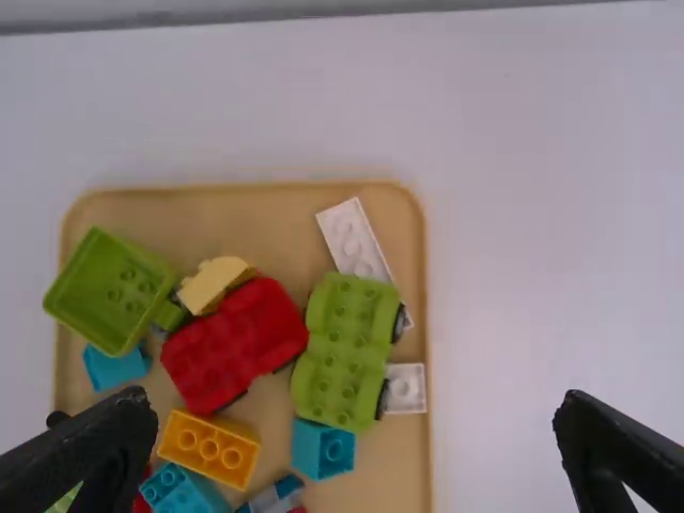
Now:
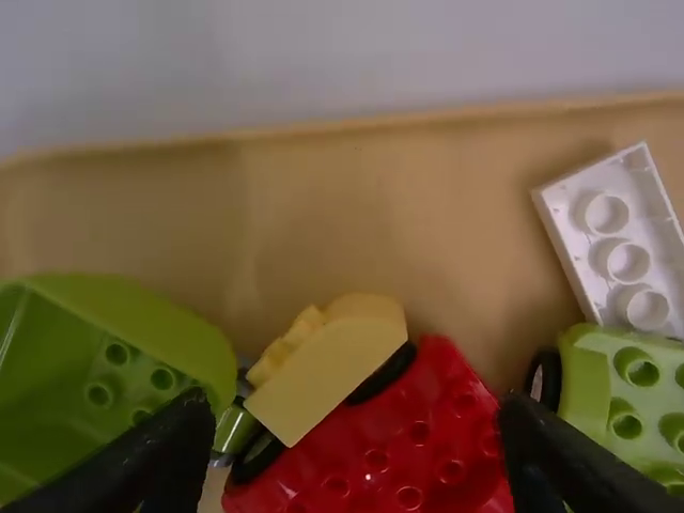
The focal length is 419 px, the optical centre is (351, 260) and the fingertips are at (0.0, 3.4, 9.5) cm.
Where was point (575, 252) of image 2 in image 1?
[334, 244]
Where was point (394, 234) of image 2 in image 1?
[260, 233]
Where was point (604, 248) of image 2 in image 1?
[345, 243]
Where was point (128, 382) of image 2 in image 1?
[127, 288]
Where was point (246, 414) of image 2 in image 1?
[178, 310]
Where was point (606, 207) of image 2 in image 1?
[346, 225]
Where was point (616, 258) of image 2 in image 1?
[349, 247]
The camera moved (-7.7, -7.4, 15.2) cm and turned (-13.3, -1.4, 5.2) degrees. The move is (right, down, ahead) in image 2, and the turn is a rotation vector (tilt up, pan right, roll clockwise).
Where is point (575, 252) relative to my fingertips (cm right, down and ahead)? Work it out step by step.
Match in image 1: (334, 244)
Lens distortion: small
With the camera's turn undone = (334, 244) rotated by (13.3, 1.4, -5.2) degrees = (338, 145)
Parallax in x = 338 − 575 = -237 px
Pixels from centre = 338 − 351 = -13 px
Depth = (focal length × move right − pixels from centre × move ahead) ÷ parallax = (419 × (-7.7) − (-13) × 15.2) ÷ (-237) = (-3226.3 − (-197.6)) ÷ (-237) = -3028.7 ÷ (-237) = 12.8 cm
Right of the camera = (x − centre x) × depth ÷ focal length = (575 − 351) × 12.8 ÷ 419 = 6.8 cm
Down from the camera = (y − centre y) × depth ÷ focal length = (252 − 260) × 12.8 ÷ 419 = -0.2 cm
From the fingertips = (right, down, depth) − fingertips = (6.8, -0.2, 12.8) − (0.0, 3.4, 9.5) = (6.8, -3.6, 3.3) cm
Between the fingers? no
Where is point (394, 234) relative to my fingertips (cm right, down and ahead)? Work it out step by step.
Match in image 1: (260, 233)
Lens distortion: small
With the camera's turn undone = (260, 233) rotated by (13.3, 1.4, -5.2) degrees = (261, 141)
Parallax in x = 261 − 394 = -133 px
Pixels from centre = 261 − 351 = -90 px
Depth = (focal length × move right − pixels from centre × move ahead) ÷ parallax = (419 × (-7.7) − (-90) × 15.2) ÷ (-133) = (-3226.3 − (-1368)) ÷ (-133) = -1858.3 ÷ (-133) = 14.0 cm
Right of the camera = (x − centre x) × depth ÷ focal length = (394 − 351) × 14.0 ÷ 419 = 1.4 cm
Down from the camera = (y − centre y) × depth ÷ focal length = (234 − 260) × 14.0 ÷ 419 = -0.9 cm
From the fingertips = (right, down, depth) − fingertips = (1.4, -0.9, 14.0) − (0.0, 3.4, 9.5) = (1.4, -4.3, 4.5) cm
Between the fingers? no
